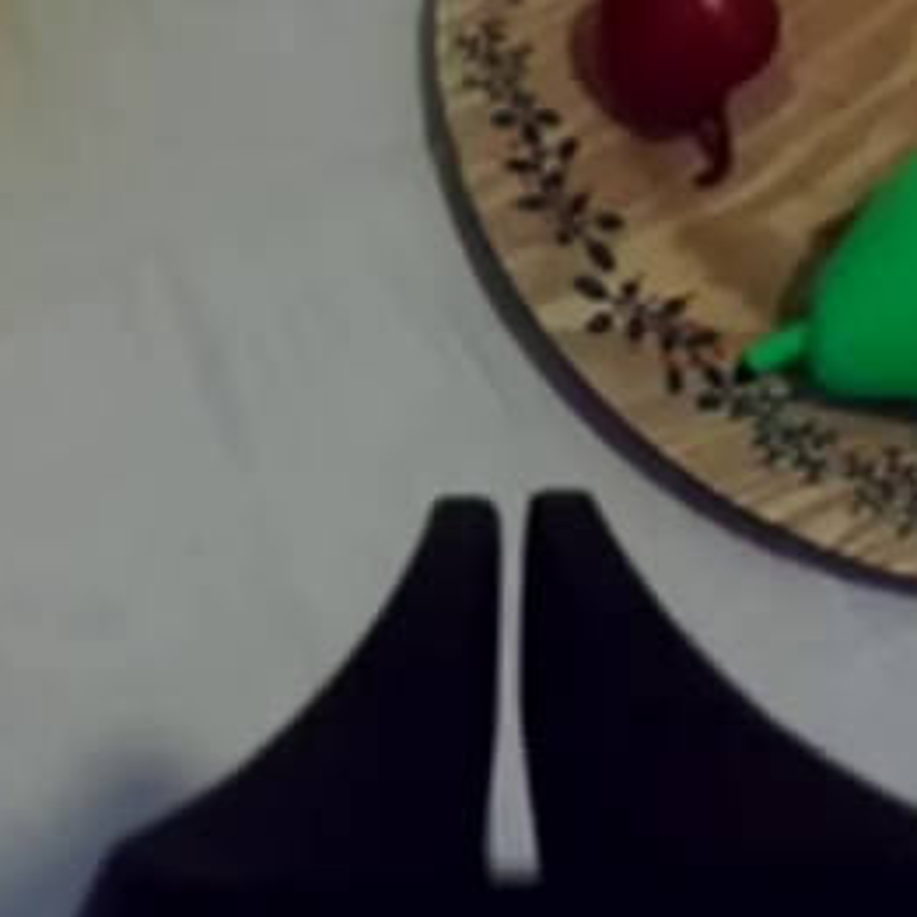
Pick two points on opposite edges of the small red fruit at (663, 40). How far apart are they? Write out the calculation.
True span ≈ 4.7 cm
Edge pixels: (592, 12), (751, 76)
Span in pixels = sqrt((751 - 592)^2 + (76 - 12)^2) = 171 px
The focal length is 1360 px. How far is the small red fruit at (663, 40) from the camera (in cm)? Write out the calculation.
Depth = focal length * true span / span in pixels = 1360 * 4.7 / 171 = 37.4 cm
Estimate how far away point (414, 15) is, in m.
0.40
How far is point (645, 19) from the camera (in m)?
0.35
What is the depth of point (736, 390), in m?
0.35
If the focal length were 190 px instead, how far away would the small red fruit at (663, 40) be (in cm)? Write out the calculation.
Depth = focal length * true span / span in pixels = 190 * 4.7 / 171 = 5.2 cm
